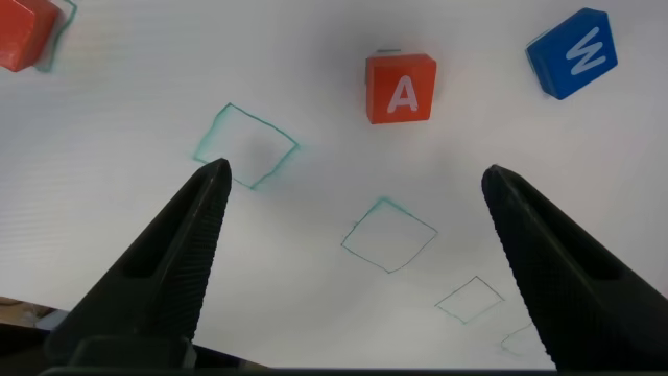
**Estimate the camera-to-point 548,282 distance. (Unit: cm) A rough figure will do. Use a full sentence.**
The range from the camera to point 548,282 is 9 cm.

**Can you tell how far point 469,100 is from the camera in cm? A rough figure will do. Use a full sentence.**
The distance between the lens and point 469,100 is 18 cm.

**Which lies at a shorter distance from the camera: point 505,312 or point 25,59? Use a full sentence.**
Between point 505,312 and point 25,59, the one closer to the camera is point 25,59.

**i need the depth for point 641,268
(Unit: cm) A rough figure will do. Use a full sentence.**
Point 641,268 appears at a camera distance of 29 cm.

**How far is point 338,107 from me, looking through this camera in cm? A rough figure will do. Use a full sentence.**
Point 338,107 lies at roughly 18 cm from the camera.

